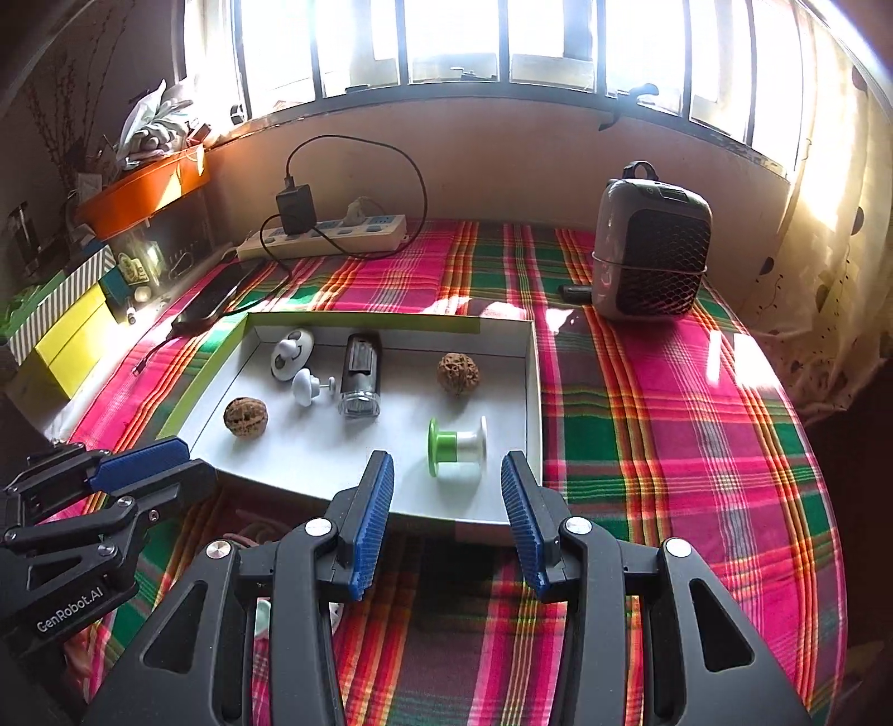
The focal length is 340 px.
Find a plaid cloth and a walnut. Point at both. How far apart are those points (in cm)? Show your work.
Plaid cloth: at (662, 432), depth ≈ 20.3 cm
Walnut: at (457, 371), depth ≈ 21.9 cm
Offset in the image plane ≈ 15.0 cm
Depth offset = 21.9 - 20.3 = 1.6 cm
Total distance = √(offset in the image plane² + depth offset²) = √(15.0² + 1.6²) = 15.1 cm
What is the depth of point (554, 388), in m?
0.24
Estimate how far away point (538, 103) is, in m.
0.34
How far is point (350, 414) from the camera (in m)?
0.22
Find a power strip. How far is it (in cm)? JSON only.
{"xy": [383, 233], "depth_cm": 39.8}
